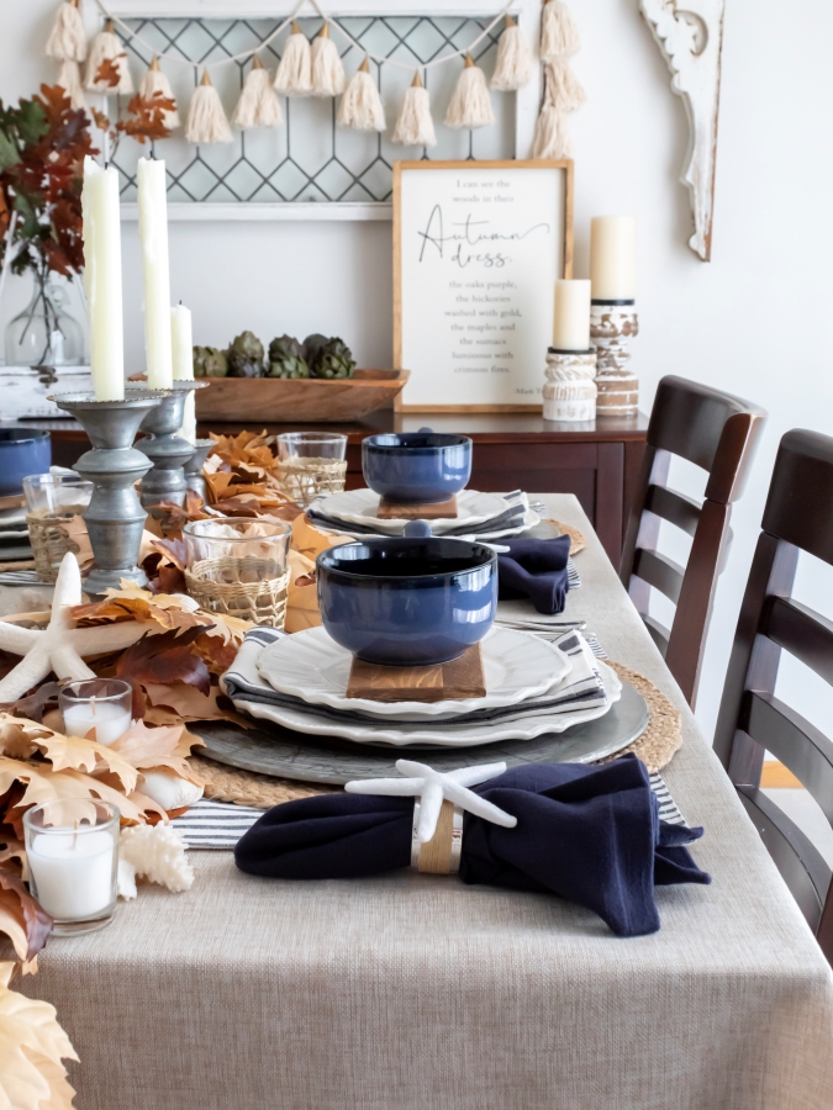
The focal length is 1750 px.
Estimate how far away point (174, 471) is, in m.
1.90
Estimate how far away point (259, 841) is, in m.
1.15
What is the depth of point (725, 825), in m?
1.21
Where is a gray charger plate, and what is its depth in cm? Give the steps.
Position in the image: (381, 762)
Edges: (200, 755), (644, 729)
Size in pixels = √((644 - 200)² + (755 - 729)²) = 445 px
Physical size ≈ 32.8 cm
Depth = focal length · physical size / size in pixels = 1750 · 32.8 / 445 = 129.0 cm
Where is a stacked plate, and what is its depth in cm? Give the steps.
Position in the image: (494, 717)
Edges: (227, 691), (620, 694)
Size in pixels = √((620 - 227)² + (694 - 691)²) = 393 px
Physical size ≈ 29.6 cm
Depth = focal length · physical size / size in pixels = 1750 · 29.6 / 393 = 131.8 cm
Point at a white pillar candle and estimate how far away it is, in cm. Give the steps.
Position in the image: (104, 279)
Edges: (91, 158), (109, 400)
Size in pixels = √((109 - 91)² + (400 - 158)²) = 243 px
Physical size ≈ 21.6 cm
Depth = focal length · physical size / size in pixels = 1750 · 21.6 / 243 = 155.6 cm
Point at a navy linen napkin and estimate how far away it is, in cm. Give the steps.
Position in the image: (538, 856)
Edges: (246, 834), (697, 838)
Size in pixels = √((697 - 246)² + (838 - 834)²) = 451 px
Physical size ≈ 29.4 cm
Depth = focal length · physical size / size in pixels = 1750 · 29.4 / 451 = 114.1 cm
